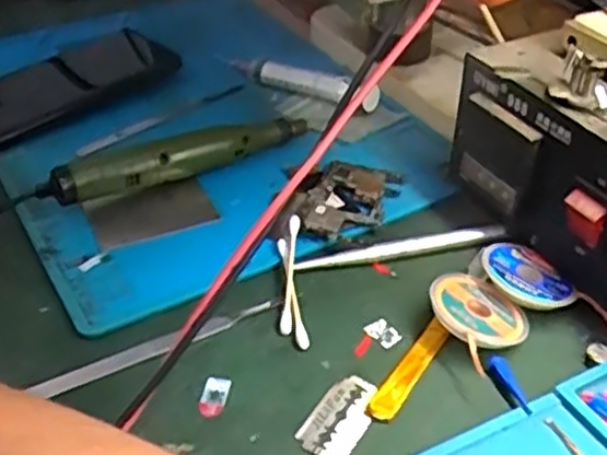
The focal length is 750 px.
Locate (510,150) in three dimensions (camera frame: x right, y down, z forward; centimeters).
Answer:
(9.9, -3.7, 36.4)

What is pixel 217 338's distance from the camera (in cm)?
34.4

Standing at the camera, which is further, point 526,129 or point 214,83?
point 214,83

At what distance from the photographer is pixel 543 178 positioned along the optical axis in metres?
0.35

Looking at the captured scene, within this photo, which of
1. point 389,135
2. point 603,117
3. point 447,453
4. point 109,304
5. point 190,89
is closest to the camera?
point 447,453

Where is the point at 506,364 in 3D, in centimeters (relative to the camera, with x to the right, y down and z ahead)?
(8.8, 5.9, 32.9)

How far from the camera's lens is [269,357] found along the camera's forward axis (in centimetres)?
33.9

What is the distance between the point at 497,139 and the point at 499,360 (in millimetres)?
109

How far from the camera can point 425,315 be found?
13.82 inches

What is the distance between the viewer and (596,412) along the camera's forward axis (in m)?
0.31

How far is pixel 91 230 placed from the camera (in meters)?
0.41

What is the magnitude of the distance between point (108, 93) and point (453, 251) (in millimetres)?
267

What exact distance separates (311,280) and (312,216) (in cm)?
4.0

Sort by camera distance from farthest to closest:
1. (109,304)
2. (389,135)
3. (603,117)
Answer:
(389,135), (109,304), (603,117)

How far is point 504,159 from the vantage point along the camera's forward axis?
36.9 centimetres

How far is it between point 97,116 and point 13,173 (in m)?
0.07

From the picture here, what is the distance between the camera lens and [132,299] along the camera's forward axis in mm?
363

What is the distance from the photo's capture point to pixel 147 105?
1.656ft

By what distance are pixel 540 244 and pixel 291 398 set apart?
0.15 meters

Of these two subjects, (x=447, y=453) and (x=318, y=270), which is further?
(x=318, y=270)

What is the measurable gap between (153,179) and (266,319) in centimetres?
11.8

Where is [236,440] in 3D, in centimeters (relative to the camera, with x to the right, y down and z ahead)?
(-2.7, 8.6, 30.2)
